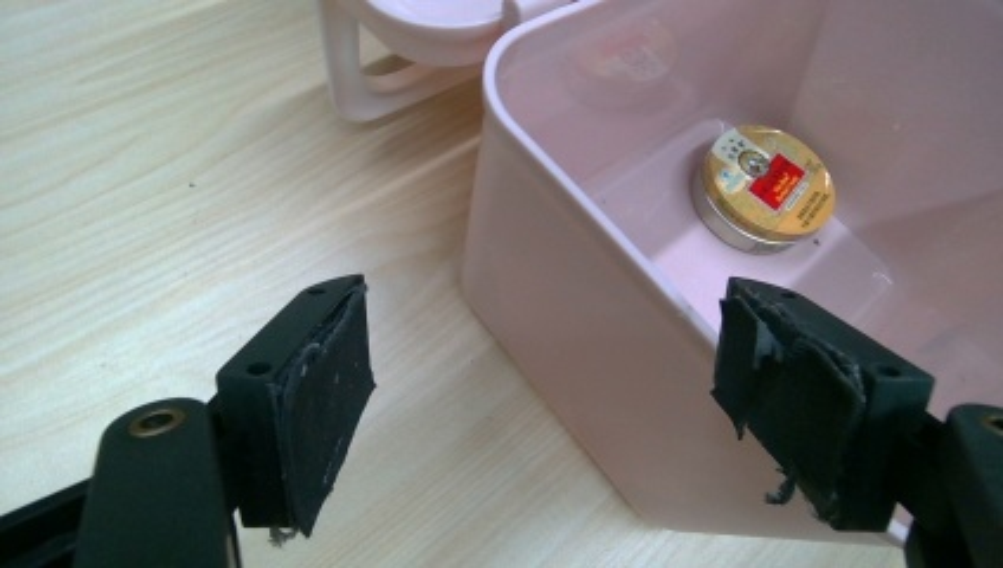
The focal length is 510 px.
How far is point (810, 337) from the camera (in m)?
0.07
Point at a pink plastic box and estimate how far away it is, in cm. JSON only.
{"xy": [620, 79], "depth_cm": 20.5}
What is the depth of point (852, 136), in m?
0.26
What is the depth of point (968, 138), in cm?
22.5
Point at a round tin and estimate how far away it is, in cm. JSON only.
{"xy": [765, 192], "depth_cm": 26.1}
